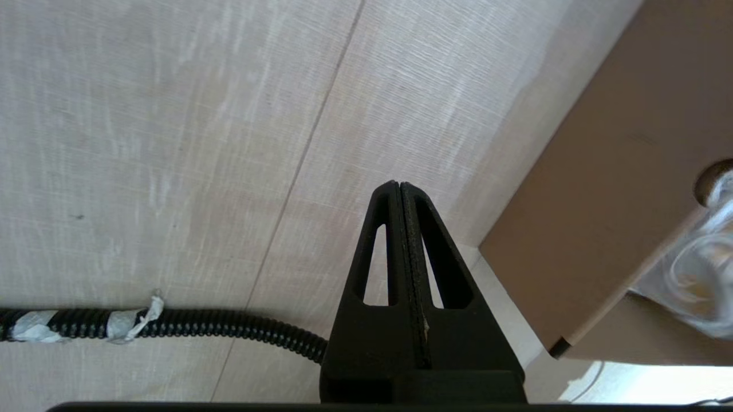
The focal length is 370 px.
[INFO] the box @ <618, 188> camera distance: 23.1 cm
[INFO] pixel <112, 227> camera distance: 24.1 cm
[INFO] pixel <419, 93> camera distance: 23.9 cm
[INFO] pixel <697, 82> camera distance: 20.2 cm
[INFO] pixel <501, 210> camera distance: 31.7 cm
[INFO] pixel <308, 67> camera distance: 21.4 cm
